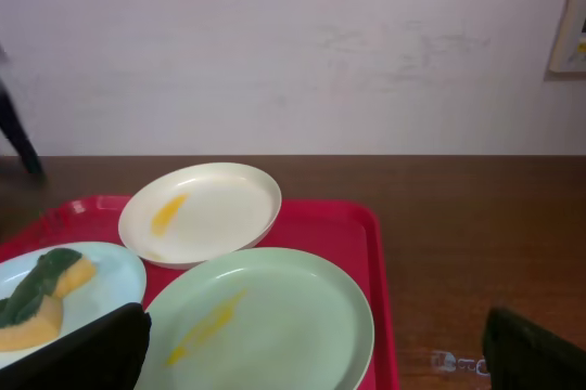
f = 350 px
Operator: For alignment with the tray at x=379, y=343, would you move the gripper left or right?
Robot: right
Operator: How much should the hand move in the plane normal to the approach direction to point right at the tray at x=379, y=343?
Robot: 51 mm right / 151 mm down
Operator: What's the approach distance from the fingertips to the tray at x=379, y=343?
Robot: about 130 mm
